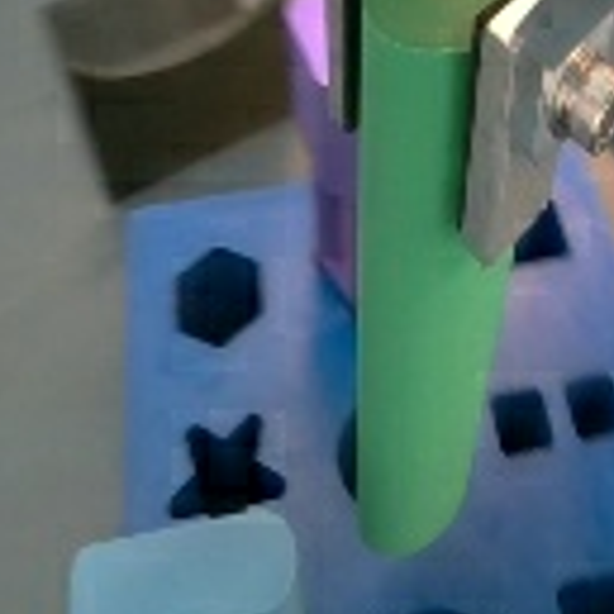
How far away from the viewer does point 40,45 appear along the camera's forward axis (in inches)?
20.18

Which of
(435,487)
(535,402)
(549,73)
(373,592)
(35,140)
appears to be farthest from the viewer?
(35,140)

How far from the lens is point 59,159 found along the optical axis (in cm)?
46.2

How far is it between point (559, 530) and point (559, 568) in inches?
0.46

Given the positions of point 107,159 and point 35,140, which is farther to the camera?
point 35,140

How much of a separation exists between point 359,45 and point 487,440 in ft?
0.629

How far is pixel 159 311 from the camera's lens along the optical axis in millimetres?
343

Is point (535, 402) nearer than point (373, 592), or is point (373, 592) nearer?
point (373, 592)

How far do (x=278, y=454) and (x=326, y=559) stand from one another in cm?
3.9

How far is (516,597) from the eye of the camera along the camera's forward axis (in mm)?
272

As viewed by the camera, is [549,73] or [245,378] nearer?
[549,73]

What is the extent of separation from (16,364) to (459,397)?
0.924 ft

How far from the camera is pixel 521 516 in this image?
0.939 ft

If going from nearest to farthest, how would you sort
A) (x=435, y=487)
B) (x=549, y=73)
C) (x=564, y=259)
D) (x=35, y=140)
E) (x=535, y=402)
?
(x=549, y=73)
(x=435, y=487)
(x=535, y=402)
(x=564, y=259)
(x=35, y=140)

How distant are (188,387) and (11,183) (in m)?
0.197

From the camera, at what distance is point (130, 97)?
40.8 cm

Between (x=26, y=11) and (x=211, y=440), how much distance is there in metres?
0.325

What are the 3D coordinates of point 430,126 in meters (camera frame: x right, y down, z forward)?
(0.021, -0.023, 0.127)

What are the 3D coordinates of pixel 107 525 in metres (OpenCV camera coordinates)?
(-0.090, 0.075, 0.352)

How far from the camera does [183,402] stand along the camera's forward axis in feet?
1.051

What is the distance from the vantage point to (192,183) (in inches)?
17.62

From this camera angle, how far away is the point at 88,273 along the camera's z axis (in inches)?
16.57

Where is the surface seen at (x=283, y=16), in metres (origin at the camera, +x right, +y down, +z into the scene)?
(-0.013, -0.123, 0.424)
